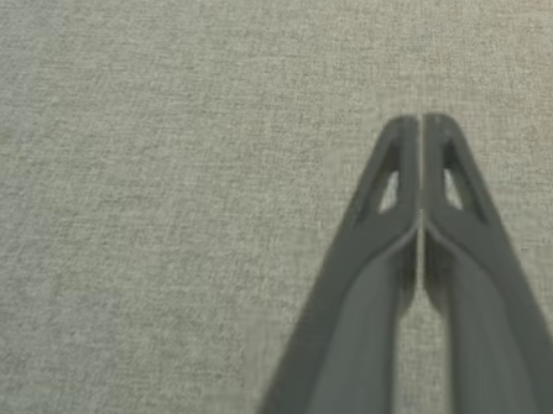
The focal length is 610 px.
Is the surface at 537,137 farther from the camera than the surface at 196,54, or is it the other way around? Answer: The surface at 196,54, by depth.
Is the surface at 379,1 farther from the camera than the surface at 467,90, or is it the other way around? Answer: The surface at 379,1, by depth.
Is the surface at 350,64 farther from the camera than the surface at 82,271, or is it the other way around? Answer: The surface at 350,64, by depth.
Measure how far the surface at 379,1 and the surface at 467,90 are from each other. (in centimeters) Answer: Looks like 6.0 centimetres.
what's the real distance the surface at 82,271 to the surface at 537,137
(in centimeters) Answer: 14.2 centimetres
